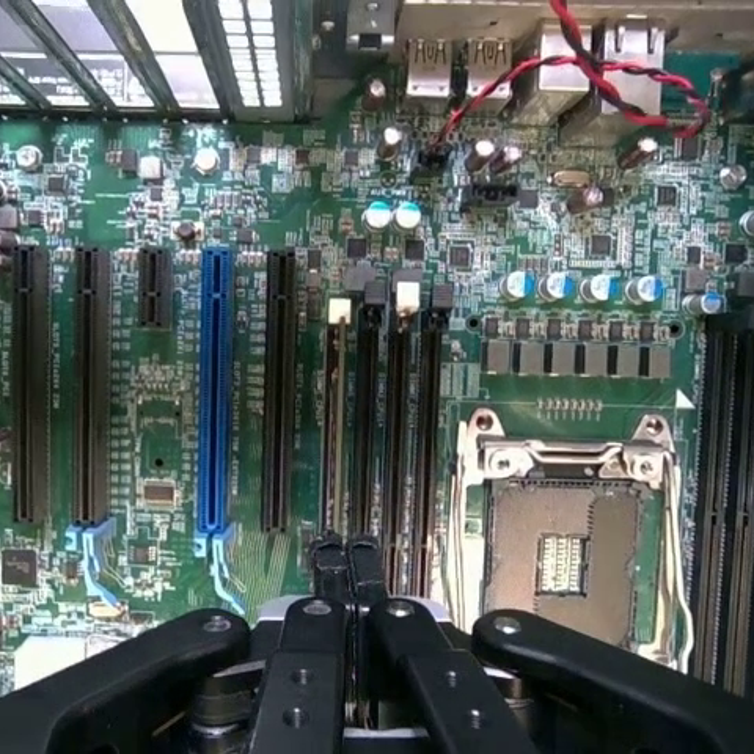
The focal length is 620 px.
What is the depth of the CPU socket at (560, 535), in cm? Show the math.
Real size ≈ 7.5 cm
Opposite edges: (446, 532), (680, 540)
Size in pixels = sqrt((680 - 446)^2 + (540 - 532)^2) = 234 px
Distance = focal length * real size / size in pixels = 620 * 7.5 / 234 = 19.9 cm
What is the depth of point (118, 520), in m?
0.207
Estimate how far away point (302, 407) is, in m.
0.203
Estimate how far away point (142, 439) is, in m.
0.205
